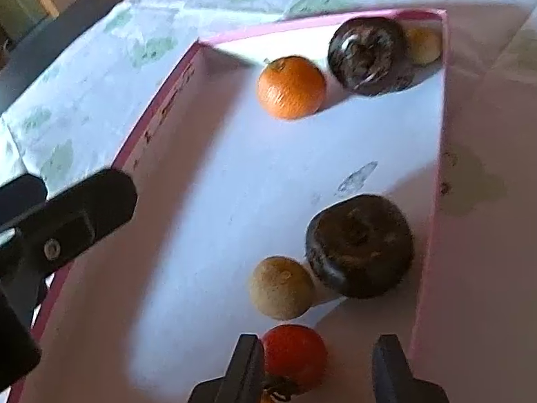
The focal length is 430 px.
How much jaw opening does the dark round fruit at pixel x=359, y=241 require? Tell me briefly.
I'd put it at 4.1 centimetres.
Checking: how far is the pink-rimmed white tray from my camera right now? Tell me briefly.
Depth: 20.3 centimetres.
From where this photo was taken, how far away is the small red fruit at pixel x=293, y=348? Tell me briefly.
Maybe 15.0 centimetres.
Work out how far the pink-rimmed white tray at pixel x=148, y=317 is from the small red fruit at pixel x=293, y=348. Tell me briefly.
The distance is about 9.5 centimetres.
